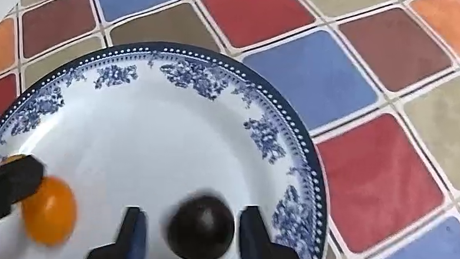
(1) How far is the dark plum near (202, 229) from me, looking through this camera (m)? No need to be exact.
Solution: 0.11 metres
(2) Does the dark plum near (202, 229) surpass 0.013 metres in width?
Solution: yes
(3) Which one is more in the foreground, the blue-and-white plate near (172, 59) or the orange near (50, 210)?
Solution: the orange
